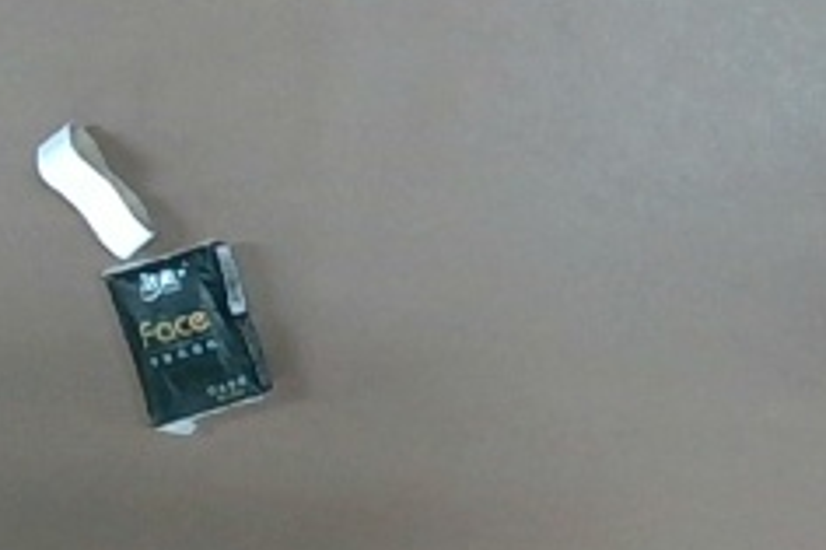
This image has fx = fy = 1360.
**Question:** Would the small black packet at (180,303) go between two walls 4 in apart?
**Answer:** yes

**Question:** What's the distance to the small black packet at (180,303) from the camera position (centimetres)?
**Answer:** 60.2 cm

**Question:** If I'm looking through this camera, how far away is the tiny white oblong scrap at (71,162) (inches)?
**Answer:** 23.6 in

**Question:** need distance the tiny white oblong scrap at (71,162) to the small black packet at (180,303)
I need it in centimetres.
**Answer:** 7.9 cm

